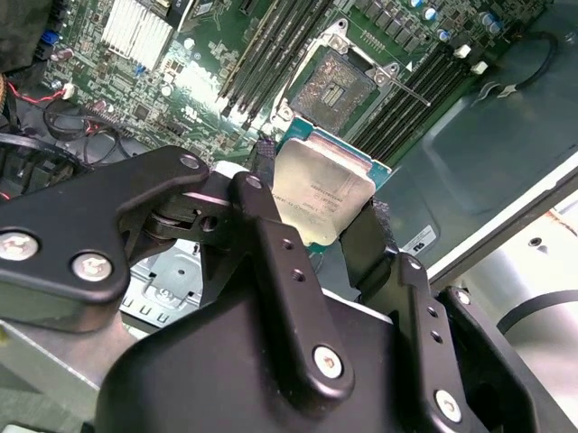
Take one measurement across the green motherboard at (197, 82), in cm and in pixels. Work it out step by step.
Real size: about 37.2 cm
Edge pixels: (45, 82), (475, 82)
Size in pixels = 475 - 45 = 430 px
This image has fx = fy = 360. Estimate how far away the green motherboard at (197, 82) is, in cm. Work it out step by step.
Depth = focal length * real size / size in pixels = 360 * 37.2 / 430 = 31.1 cm
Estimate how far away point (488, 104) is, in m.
0.278
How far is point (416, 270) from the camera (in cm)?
11.7
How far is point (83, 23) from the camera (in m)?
0.286
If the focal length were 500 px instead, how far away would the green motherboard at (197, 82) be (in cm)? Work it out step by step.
Depth = focal length * real size / size in pixels = 500 * 37.2 / 430 = 43.3 cm
